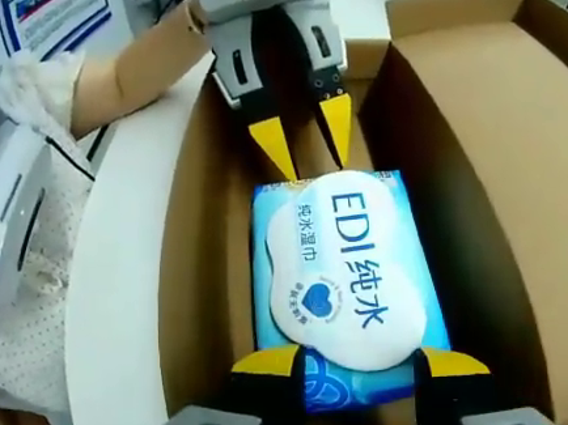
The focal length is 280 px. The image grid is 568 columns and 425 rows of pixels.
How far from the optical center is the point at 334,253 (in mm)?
135

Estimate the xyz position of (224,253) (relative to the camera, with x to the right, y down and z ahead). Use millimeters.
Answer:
(-44, 29, 197)

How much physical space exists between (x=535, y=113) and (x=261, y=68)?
18.3 centimetres

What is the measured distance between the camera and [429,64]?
16.1 centimetres

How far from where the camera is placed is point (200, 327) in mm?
136

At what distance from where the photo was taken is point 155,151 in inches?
11.09

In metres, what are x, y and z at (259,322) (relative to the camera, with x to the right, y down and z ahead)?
(-0.014, 0.056, 0.133)

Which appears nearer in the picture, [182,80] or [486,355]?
[486,355]

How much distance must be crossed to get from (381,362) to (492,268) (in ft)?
0.23

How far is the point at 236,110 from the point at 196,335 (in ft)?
0.46

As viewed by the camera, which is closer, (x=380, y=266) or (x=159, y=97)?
(x=380, y=266)

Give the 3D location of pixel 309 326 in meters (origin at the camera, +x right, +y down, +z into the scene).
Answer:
(0.010, 0.052, 0.118)

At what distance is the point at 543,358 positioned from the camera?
61mm

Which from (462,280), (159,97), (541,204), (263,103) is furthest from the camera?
(159,97)

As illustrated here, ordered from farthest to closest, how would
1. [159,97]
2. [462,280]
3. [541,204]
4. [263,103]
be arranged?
[159,97] > [263,103] > [462,280] > [541,204]

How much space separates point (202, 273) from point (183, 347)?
50 mm

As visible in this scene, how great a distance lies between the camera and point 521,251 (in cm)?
8.5

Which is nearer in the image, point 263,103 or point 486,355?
point 486,355

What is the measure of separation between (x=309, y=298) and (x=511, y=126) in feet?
0.49

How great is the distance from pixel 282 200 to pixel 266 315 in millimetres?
70

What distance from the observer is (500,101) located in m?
0.12

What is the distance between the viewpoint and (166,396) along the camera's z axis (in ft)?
0.27

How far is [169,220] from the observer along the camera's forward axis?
4.89 inches
